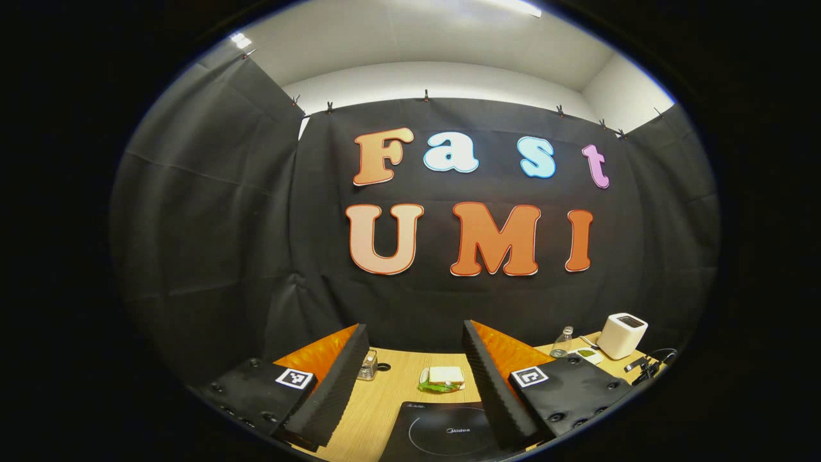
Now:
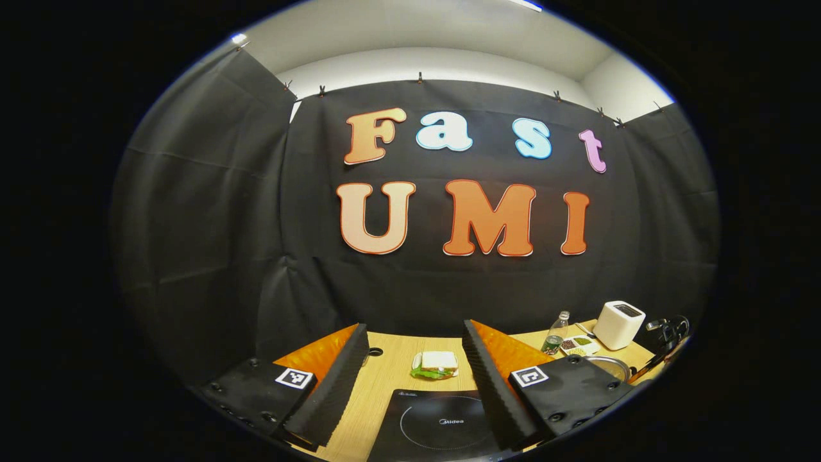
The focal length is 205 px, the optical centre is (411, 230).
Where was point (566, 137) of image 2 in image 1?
[569, 154]
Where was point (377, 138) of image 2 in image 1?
[385, 159]
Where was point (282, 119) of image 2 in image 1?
[291, 136]
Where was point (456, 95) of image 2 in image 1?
[462, 114]
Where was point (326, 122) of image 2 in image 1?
[335, 140]
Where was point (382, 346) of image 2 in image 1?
[390, 362]
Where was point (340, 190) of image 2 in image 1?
[349, 211]
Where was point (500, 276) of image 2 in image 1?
[506, 294]
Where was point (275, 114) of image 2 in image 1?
[284, 130]
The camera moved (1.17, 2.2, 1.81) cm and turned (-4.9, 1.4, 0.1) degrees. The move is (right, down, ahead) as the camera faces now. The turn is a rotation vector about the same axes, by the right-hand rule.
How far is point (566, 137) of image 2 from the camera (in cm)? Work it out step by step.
Match in image 1: (569, 154)
Lens distortion: too large to triangulate
Depth ≈ 60.2 cm
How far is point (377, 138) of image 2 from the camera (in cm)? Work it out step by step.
Match in image 1: (385, 159)
Lens distortion: too large to triangulate
Depth ≈ 71.6 cm
